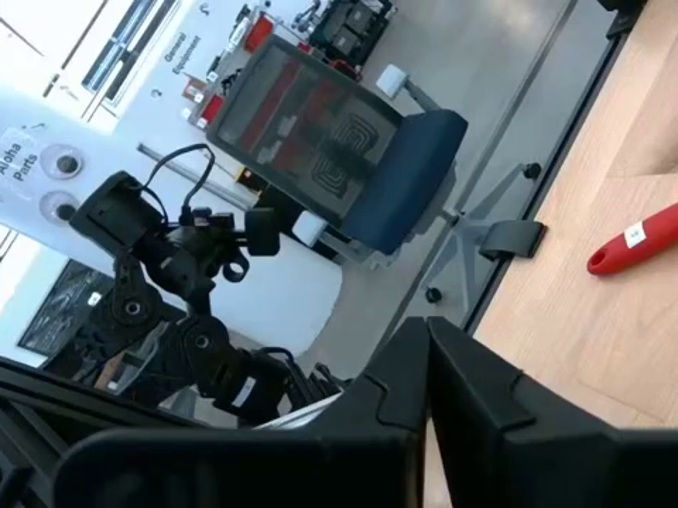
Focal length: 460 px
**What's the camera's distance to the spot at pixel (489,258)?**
329 millimeters

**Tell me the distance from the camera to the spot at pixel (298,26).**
2674 millimeters

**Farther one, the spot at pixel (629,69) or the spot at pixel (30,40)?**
the spot at pixel (30,40)

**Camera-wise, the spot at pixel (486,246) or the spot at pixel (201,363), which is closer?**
the spot at pixel (486,246)

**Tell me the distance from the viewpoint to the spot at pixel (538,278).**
268 millimeters

